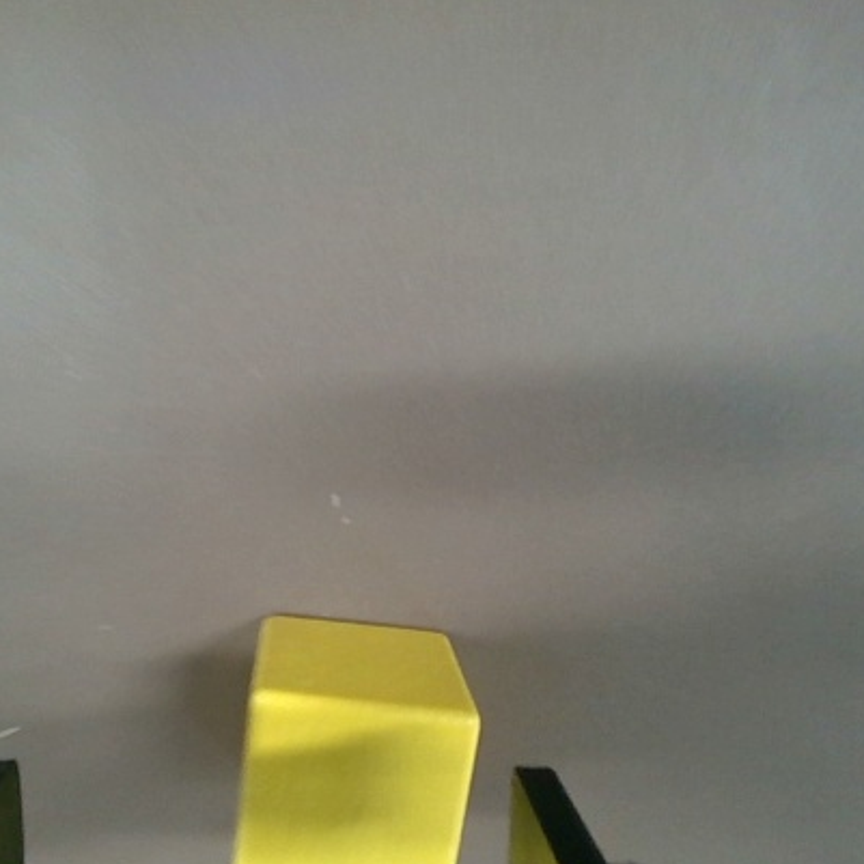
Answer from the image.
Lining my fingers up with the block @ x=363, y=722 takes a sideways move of 2 cm right.
